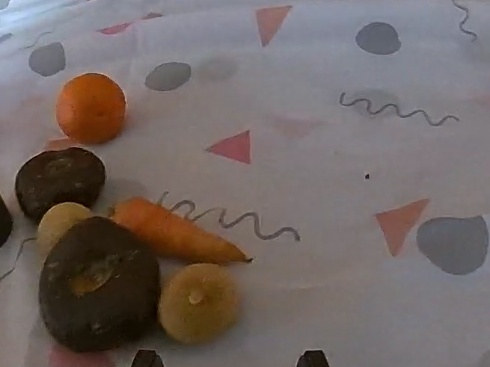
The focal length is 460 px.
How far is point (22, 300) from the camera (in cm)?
17.8
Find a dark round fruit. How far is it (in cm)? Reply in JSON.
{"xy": [99, 279], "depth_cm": 15.4}
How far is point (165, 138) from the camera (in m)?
0.238
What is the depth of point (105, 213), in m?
0.208
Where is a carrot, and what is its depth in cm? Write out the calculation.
Pixel: (165, 232)
Endpoints: (115, 207), (225, 263)
Size in pixels = sqrt((225 - 115)**2 + (263 - 207)**2) = 123 px
Real size ~ 5.0 cm
Distance from the camera = focal length * real size / size in pixels = 460 * 5.0 / 123 = 18.7 cm
